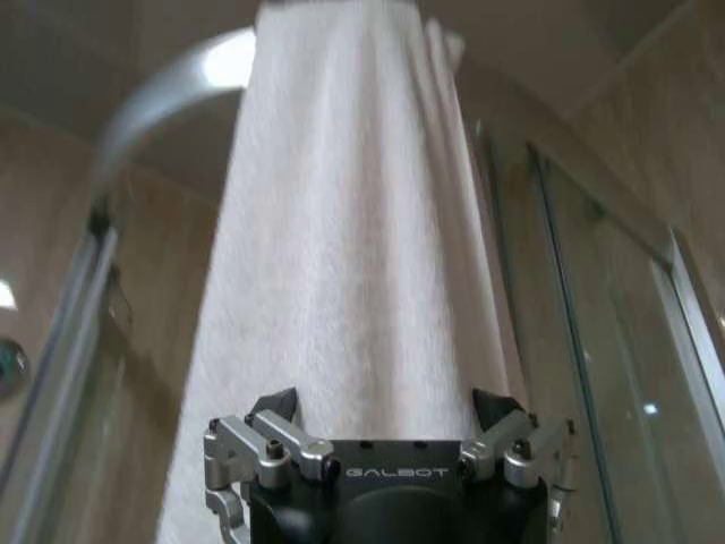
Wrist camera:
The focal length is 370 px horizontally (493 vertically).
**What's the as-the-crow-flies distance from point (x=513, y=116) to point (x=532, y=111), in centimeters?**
3.0 centimeters

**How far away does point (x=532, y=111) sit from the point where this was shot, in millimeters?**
462 millimeters

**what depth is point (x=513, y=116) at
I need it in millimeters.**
454 millimeters

